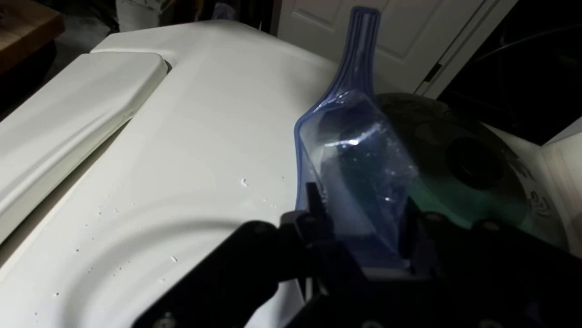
Who's closer to the camera, pixel (269, 120) or pixel (454, 20)? Tell me briefly. Answer: Closer: pixel (269, 120)
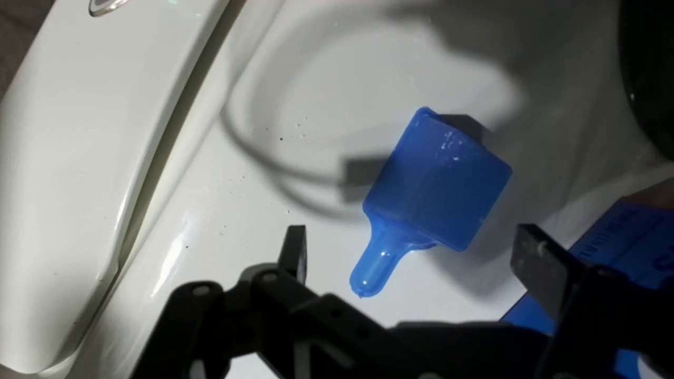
Who's closer to the camera, the blue plastic scoop at (437, 182) or pixel (76, 151)? Tell me briefly. Answer: Closer: the blue plastic scoop at (437, 182)
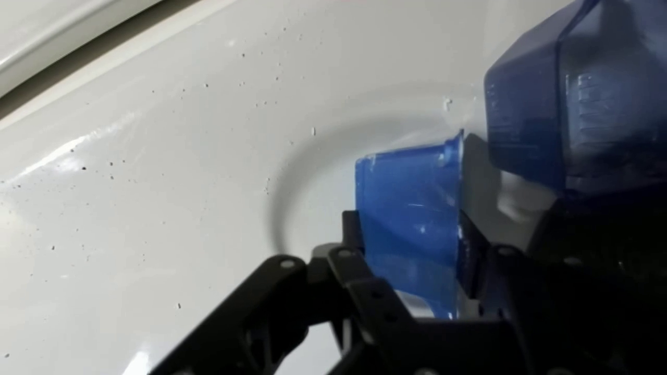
Who's closer to the camera, the small blue cup at (409, 208) or pixel (53, 14)? Tell me briefly. Answer: Closer: the small blue cup at (409, 208)
